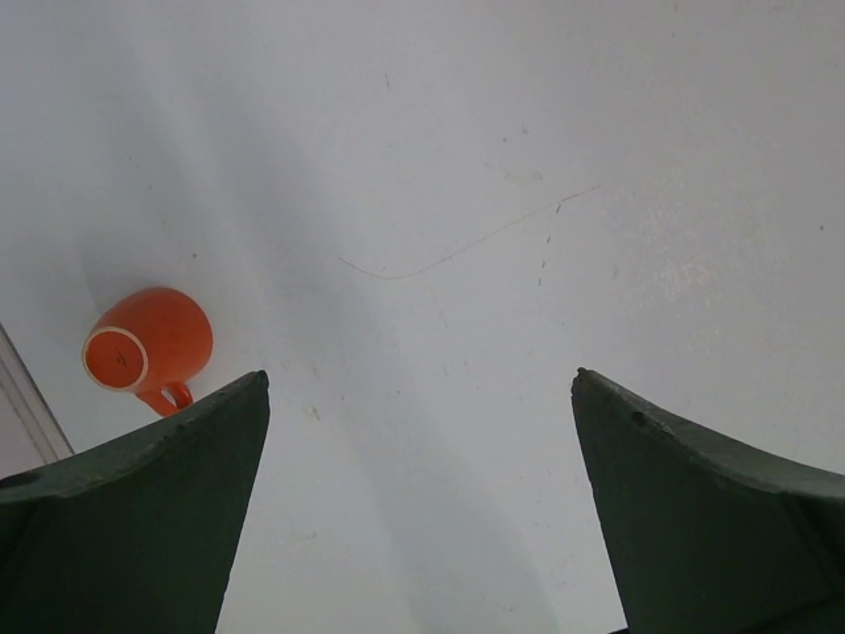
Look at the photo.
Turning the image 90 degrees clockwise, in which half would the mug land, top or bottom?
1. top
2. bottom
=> 1.
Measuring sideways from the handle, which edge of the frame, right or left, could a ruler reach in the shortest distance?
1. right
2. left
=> 2.
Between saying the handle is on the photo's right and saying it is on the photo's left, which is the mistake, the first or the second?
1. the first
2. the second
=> 1.
